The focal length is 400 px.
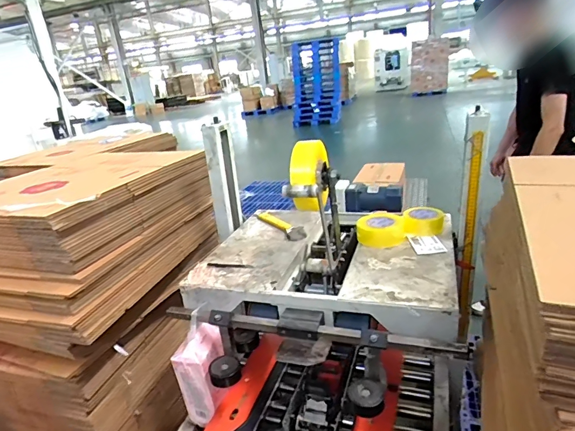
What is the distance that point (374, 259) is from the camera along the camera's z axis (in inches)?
41.81

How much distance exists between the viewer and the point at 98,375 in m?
1.091

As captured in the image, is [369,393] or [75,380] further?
[75,380]

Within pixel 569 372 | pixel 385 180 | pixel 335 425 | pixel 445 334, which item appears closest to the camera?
pixel 569 372

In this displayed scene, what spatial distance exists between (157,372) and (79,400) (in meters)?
0.307

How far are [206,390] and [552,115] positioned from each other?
74.35 inches

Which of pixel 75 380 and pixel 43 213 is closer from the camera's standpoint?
pixel 43 213

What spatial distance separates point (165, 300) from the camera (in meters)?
1.303

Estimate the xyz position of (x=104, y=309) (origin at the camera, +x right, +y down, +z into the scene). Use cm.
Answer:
(-46.5, 23.9, 100.8)

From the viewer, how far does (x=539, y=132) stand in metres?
2.036

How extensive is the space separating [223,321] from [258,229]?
463 millimetres

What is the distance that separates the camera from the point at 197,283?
41.21 inches

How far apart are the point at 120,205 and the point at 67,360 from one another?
413 mm

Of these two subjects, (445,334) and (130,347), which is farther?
(130,347)

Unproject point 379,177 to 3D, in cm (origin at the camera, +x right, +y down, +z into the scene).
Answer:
(59.4, -24.6, 256.6)

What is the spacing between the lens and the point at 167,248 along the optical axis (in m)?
1.274

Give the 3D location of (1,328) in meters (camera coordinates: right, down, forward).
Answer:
(-0.756, 0.300, 1.051)

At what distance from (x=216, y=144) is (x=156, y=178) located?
21.6 cm

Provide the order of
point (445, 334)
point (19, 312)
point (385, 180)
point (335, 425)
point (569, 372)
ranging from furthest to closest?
point (385, 180) → point (335, 425) → point (19, 312) → point (445, 334) → point (569, 372)

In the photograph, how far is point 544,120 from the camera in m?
1.917

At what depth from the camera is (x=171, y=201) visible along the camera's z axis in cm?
130.2

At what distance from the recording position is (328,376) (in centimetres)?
121.0

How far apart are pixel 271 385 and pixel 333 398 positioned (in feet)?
0.617
